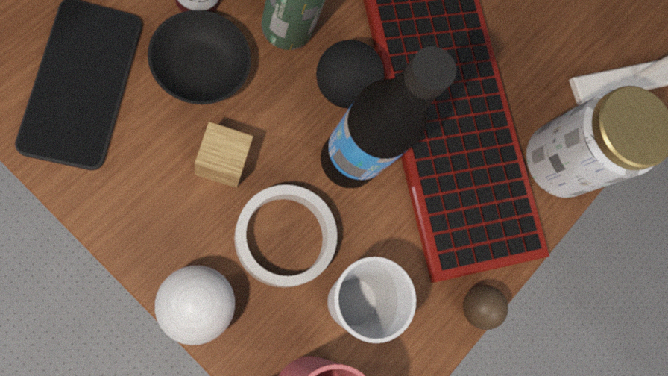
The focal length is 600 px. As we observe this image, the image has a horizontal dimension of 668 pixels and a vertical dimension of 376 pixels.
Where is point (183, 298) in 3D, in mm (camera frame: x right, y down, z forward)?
(-121, 88, 486)

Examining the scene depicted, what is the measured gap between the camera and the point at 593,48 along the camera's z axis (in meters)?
0.704

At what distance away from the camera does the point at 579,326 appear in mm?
1299

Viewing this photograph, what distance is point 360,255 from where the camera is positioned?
0.592 meters

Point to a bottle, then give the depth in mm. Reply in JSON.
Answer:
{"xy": [386, 119], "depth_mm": 445}

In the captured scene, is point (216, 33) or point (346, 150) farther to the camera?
point (216, 33)

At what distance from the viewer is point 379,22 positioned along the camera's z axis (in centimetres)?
63.5

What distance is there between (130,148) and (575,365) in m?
1.082

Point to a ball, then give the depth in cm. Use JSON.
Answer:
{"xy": [194, 305], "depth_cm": 48.5}

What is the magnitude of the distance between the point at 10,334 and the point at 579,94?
0.997 meters

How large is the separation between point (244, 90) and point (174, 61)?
0.238 ft

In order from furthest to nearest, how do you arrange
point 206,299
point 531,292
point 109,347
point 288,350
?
point 531,292
point 109,347
point 288,350
point 206,299

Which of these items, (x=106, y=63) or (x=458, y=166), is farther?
(x=458, y=166)

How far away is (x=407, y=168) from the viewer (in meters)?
0.609

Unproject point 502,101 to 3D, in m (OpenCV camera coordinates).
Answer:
(0.180, -0.092, 0.646)

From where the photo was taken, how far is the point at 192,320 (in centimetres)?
48.5

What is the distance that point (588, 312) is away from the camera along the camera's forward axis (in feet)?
4.301

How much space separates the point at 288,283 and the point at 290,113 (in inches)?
6.75

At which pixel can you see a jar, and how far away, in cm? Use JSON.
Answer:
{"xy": [600, 142], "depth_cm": 53.8}

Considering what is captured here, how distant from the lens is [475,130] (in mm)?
631
